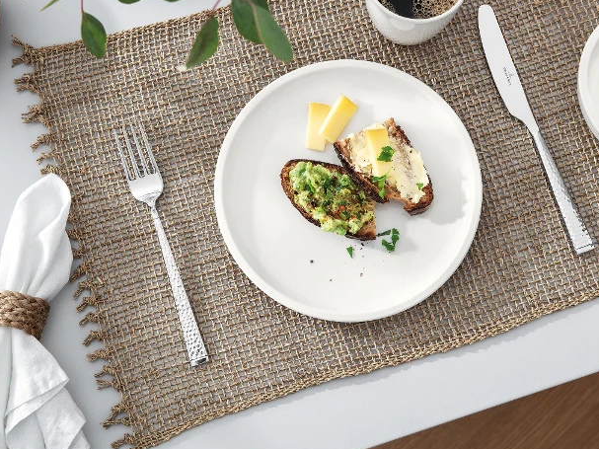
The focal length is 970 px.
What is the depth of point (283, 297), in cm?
78.5
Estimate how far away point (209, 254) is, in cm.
82.1
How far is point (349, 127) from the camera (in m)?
0.825
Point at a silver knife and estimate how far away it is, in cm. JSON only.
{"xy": [527, 117], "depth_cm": 83.3}
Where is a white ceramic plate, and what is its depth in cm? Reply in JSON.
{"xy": [325, 254], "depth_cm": 80.8}
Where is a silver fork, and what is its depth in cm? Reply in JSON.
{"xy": [150, 194], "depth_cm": 81.9}
